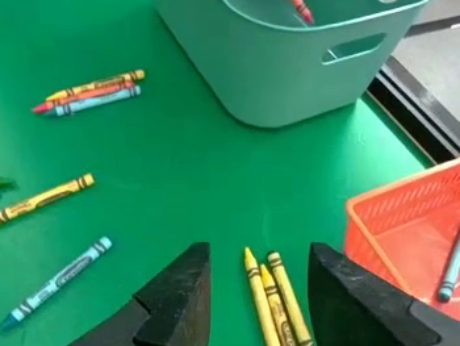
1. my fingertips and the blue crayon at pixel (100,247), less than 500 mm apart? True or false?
True
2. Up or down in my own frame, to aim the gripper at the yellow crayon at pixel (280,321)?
Down
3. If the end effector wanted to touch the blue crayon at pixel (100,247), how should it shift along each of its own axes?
Left by 10.0 cm, down by 8.6 cm and forward by 17.2 cm
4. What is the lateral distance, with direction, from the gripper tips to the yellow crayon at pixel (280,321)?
Right by 2.5 cm
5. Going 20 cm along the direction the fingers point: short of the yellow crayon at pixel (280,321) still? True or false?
False
